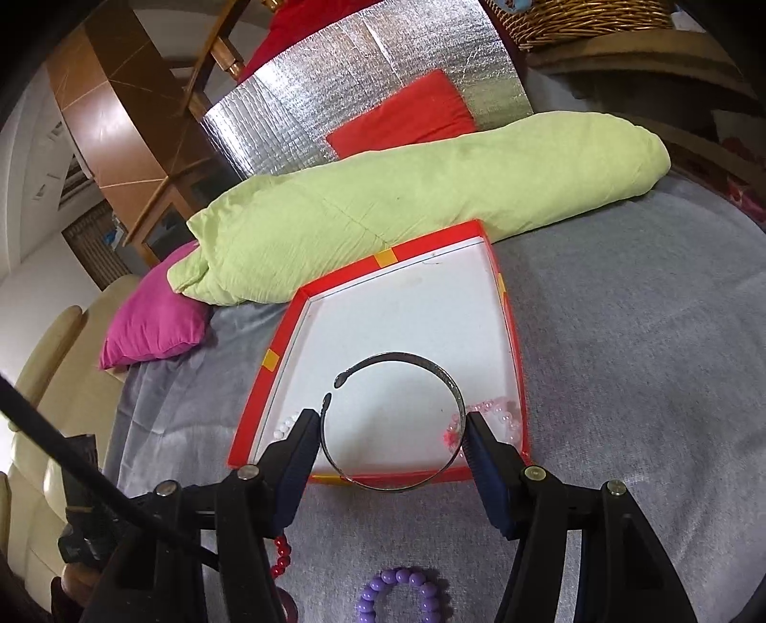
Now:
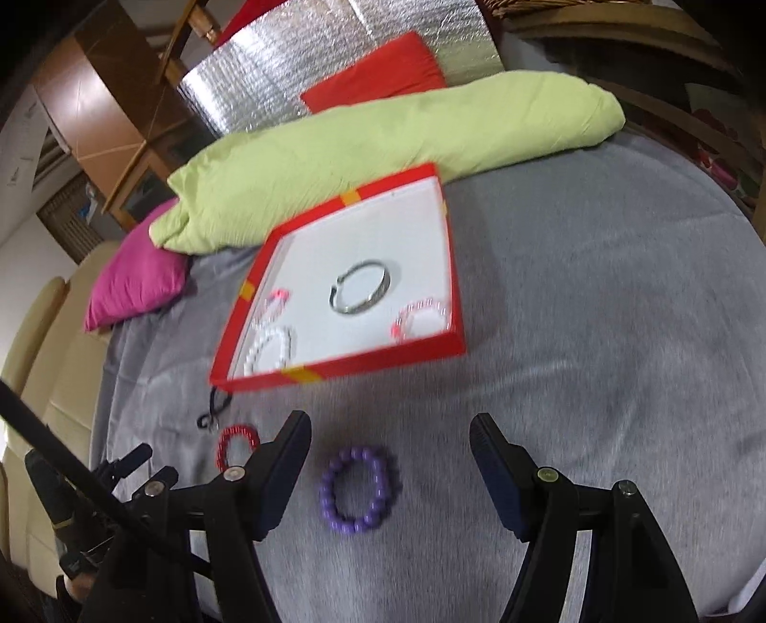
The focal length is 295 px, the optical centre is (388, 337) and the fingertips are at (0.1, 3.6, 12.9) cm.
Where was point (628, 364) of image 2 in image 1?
[697, 470]
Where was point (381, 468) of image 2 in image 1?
[430, 595]
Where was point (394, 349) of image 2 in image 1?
[447, 465]
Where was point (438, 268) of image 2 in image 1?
[494, 356]
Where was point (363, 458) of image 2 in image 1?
[409, 582]
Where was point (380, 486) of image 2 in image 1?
[428, 612]
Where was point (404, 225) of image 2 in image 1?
[451, 297]
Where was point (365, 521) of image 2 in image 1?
out of view
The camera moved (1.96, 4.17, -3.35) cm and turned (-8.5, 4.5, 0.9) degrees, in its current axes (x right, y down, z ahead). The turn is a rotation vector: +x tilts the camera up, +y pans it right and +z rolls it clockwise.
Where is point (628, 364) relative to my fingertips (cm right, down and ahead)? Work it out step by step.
In image 1: (697, 470)
Lens distortion: too large to triangulate
Depth ≈ 13.8 cm
Right of the camera ≈ 15.0 cm
Down from the camera ≈ 1.7 cm
From the fingertips = (right, down, depth) − fingertips = (15.0, 1.7, 13.8) − (0.1, 3.6, 12.9) = (14.9, -1.9, 0.9) cm
If I closed now, would that point be between the fingertips? no
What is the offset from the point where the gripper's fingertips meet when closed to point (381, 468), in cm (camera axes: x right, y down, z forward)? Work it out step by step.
In image 1: (430, 595)
Lens distortion: too large to triangulate
Depth ≈ 16.9 cm
Right of the camera ≈ -0.4 cm
Down from the camera ≈ 8.1 cm
From the fingertips = (right, down, depth) − fingertips = (-0.4, 8.1, 16.9) − (0.1, 3.6, 12.9) = (-0.5, 4.5, 4.0) cm
If I closed now, would that point be between the fingertips? no
